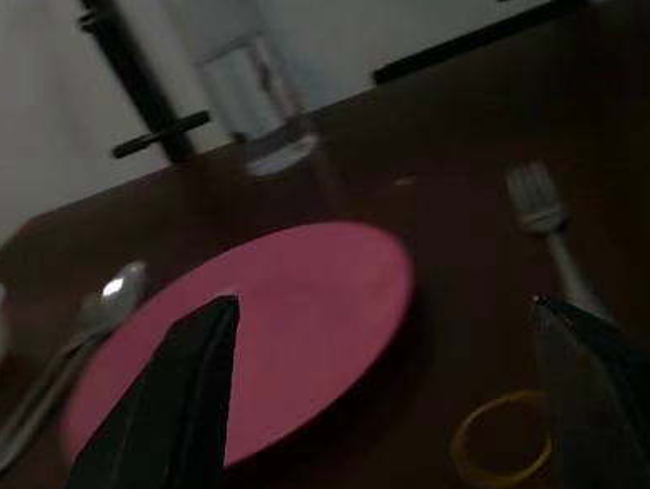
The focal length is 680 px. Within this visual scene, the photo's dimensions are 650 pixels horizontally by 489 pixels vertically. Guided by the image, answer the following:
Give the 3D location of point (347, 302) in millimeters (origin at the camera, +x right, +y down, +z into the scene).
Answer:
(10, 28, 331)

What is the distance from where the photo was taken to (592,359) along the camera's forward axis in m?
0.087

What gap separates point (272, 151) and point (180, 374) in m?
0.509

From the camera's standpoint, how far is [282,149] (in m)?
0.583

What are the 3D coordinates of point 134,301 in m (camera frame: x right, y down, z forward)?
(-0.132, 0.039, 0.464)

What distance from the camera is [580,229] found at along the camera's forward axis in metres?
0.325

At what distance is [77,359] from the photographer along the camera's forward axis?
427mm

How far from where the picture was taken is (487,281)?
0.318 m

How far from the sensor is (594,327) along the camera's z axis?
0.314 feet

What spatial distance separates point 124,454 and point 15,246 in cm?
74.0

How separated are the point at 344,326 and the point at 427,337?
0.130 ft

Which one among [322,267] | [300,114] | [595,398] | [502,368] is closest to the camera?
[595,398]

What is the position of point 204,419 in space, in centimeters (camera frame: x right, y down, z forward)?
(-1.5, 2.1, 8.1)

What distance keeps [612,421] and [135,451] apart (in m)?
0.055

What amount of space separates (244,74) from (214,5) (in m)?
0.060

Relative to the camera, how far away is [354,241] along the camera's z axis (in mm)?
373

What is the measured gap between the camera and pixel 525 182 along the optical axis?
38.8 centimetres

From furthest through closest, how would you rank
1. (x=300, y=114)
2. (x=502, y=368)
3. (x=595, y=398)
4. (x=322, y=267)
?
(x=300, y=114) > (x=322, y=267) > (x=502, y=368) > (x=595, y=398)

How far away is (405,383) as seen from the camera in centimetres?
28.0

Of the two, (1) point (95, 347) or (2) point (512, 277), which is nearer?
(2) point (512, 277)

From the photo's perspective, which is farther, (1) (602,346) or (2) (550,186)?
(2) (550,186)

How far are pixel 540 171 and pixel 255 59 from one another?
0.256m

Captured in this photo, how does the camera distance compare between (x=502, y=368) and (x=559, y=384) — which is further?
(x=502, y=368)
